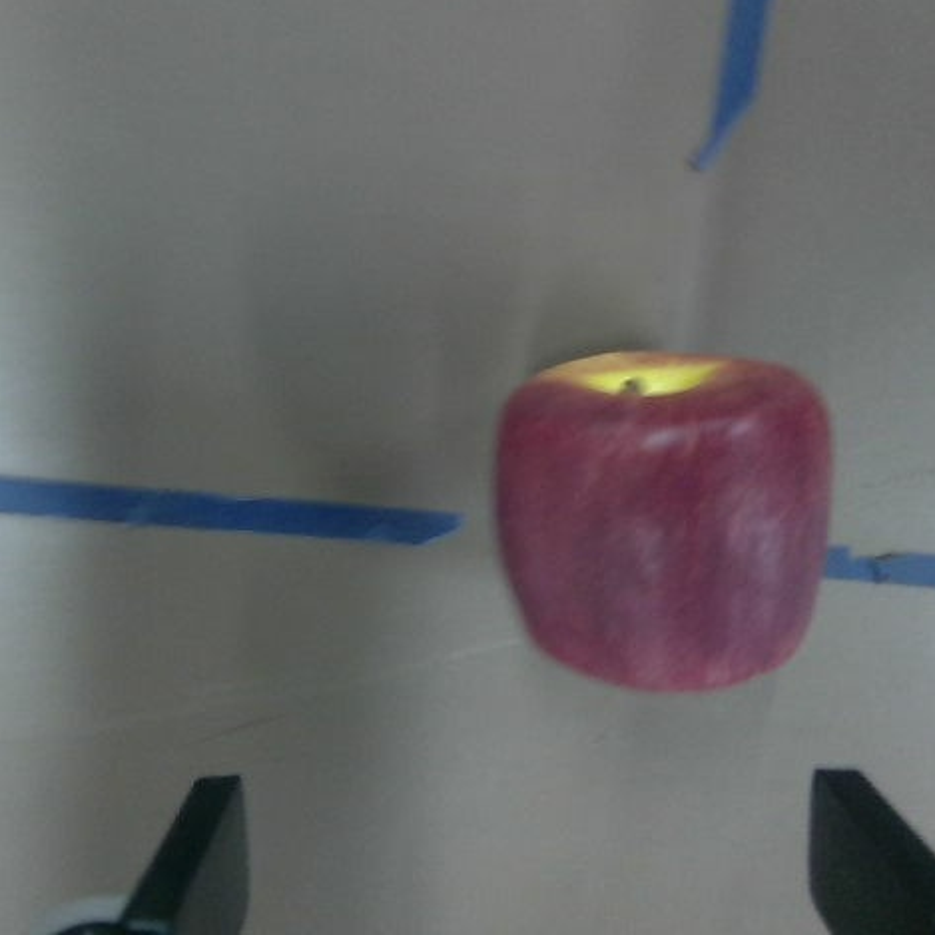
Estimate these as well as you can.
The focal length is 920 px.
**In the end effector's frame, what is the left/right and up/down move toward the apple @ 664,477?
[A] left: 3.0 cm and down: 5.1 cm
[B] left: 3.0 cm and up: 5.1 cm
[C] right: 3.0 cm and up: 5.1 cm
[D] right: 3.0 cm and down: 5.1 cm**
C

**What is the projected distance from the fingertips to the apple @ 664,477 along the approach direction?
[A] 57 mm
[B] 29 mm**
B

